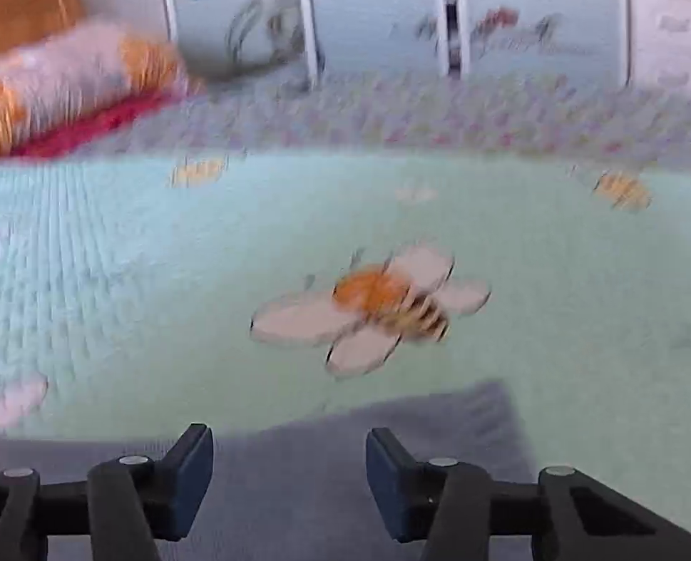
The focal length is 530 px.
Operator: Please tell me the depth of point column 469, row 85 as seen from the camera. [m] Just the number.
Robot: 1.207
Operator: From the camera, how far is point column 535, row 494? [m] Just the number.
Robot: 0.084
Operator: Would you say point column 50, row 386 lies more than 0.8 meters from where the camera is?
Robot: No
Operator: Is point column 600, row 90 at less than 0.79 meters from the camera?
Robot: No
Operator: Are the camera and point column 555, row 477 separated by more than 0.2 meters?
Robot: No
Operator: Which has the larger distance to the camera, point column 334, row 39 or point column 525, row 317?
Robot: point column 334, row 39
